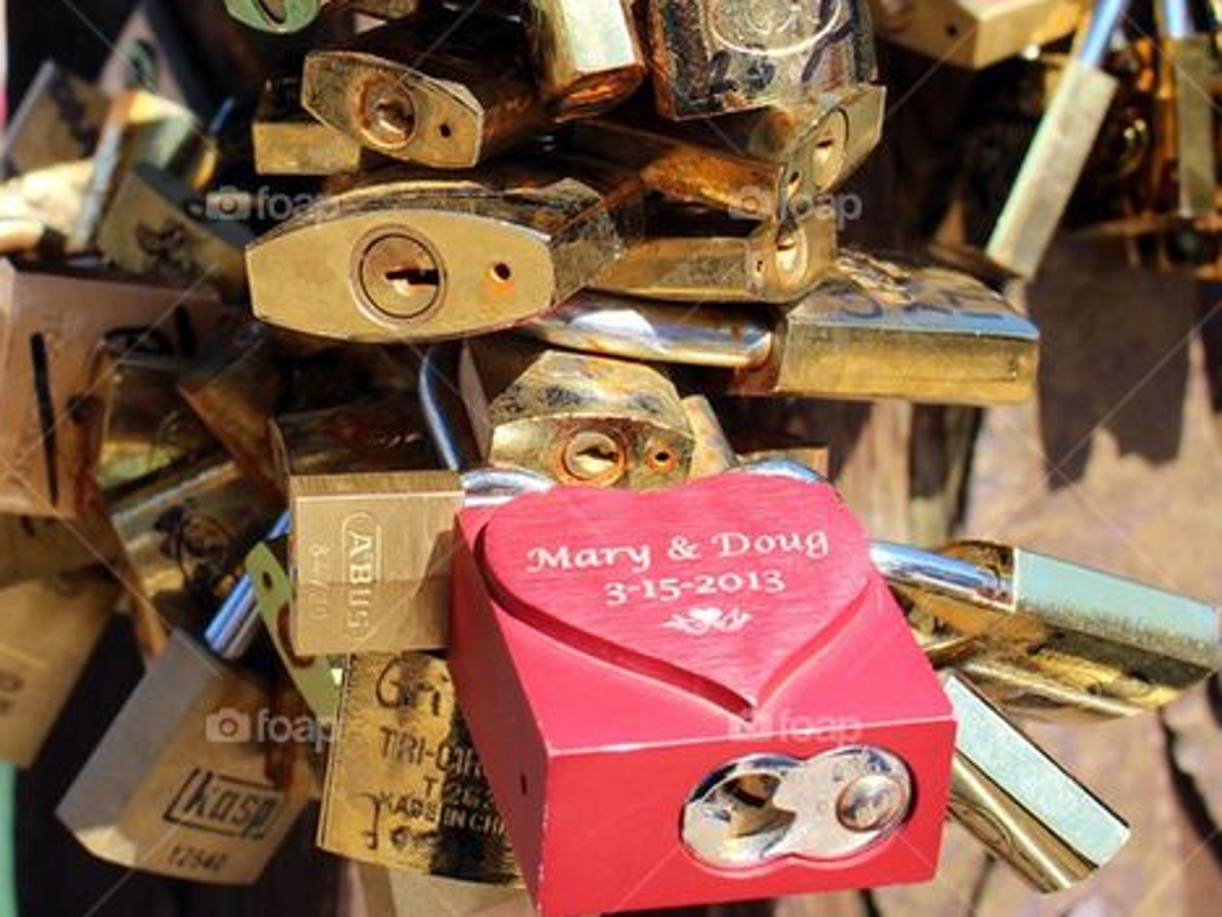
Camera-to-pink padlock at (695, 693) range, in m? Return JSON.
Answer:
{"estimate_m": 0.39}
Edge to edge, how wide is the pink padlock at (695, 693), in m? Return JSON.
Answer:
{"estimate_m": 0.05}
